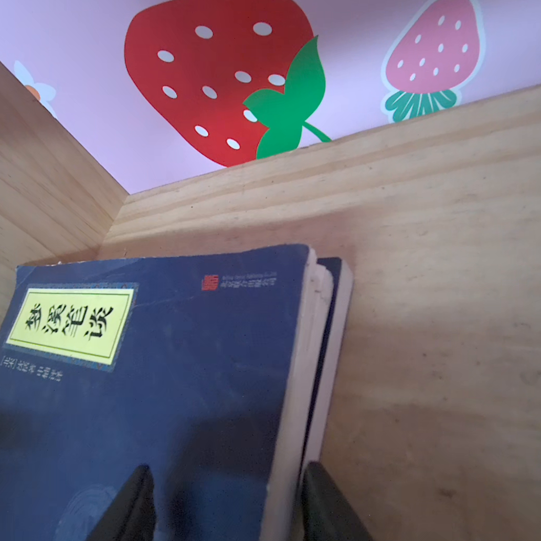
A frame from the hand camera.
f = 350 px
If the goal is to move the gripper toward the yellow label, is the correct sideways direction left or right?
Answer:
left
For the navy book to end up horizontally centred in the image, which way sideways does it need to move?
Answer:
right
